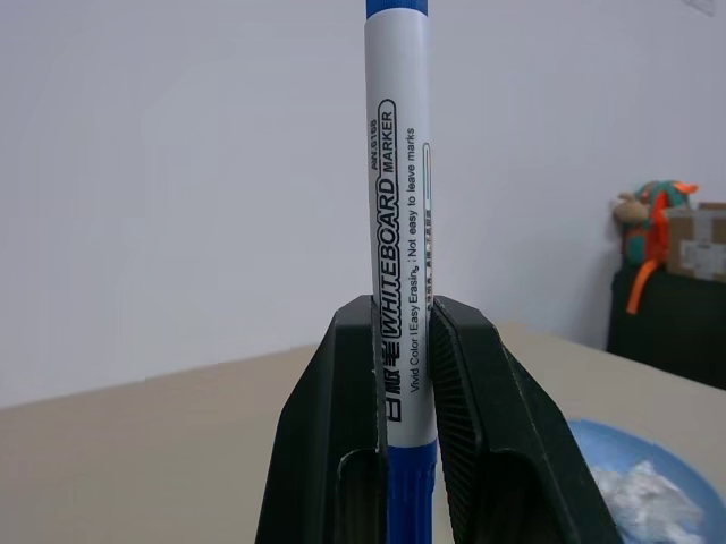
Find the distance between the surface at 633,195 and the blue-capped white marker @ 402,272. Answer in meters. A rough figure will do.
approx. 1.15 meters
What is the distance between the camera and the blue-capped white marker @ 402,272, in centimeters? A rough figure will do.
approx. 9 centimeters
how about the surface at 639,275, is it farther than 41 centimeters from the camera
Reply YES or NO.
YES
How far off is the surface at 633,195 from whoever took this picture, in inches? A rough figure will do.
approx. 41 inches
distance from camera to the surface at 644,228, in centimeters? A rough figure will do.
approx. 101 centimeters
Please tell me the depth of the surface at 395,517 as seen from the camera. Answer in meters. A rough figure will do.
approx. 0.10 meters
